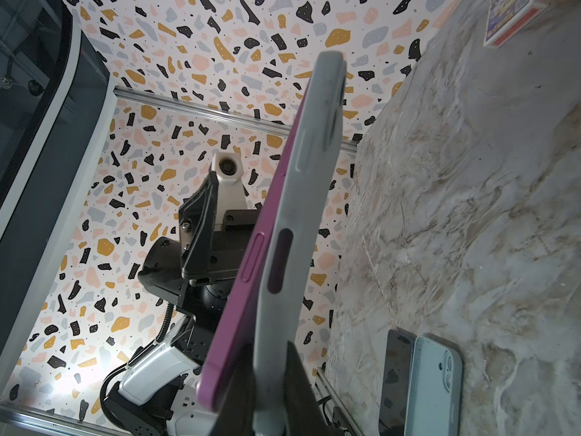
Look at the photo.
Q1. what's the real distance pixel (0, 227) to the case @ (299, 211)
Give it in centimetres. Round it. Answer in a sentence.
A1. I'd say 245 centimeters.

Q2. Depth estimate for the case @ (299, 211), please. Give it in centimetres. Round it. Tell me briefly.
A2. Close to 9 centimeters.

Q3. What depth would a depth sensor at the camera report for the phone @ (239, 302) in centimetres? Round it. Tell me briefly.
A3. Approximately 9 centimeters.

